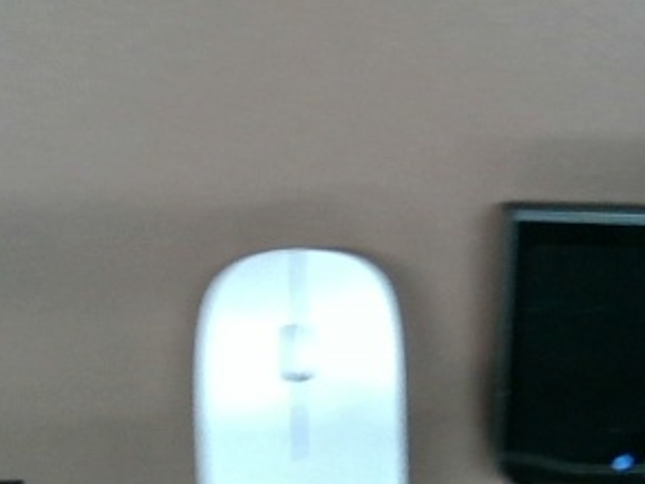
Question: How far off is the point at [378, 445] from whoever took this picture? A rough figure will do. Say it as you would aloud.
Answer: Two hundred thirty-six millimetres.

Question: What is the direct line distance between the point at [71, 244] and the point at [319, 471]? A rough figure will do. Say it as you would aloud.
Answer: Ninety-nine millimetres.

Question: In this image, is the point at [144, 480] over 110 millimetres away from the camera?
Answer: Yes.

Question: What's the distance to the point at [71, 244] from the camera position? A rough figure will do. Say it as you would aloud.
Answer: Two hundred fifty-eight millimetres.

Question: Range to the point at [319, 471]? A rough figure will do. Say it as you would aloud.
Answer: Two hundred thirty-eight millimetres.

Question: Let me know the depth of the point at [27, 449]. A rough figure will do. Say it as you would aloud.
Answer: Two hundred seventy-one millimetres.

Question: Along the viewing direction, how far away is the point at [612, 467]? A rough figure will do. Say it as you would aloud.
Answer: Two hundred forty-seven millimetres.

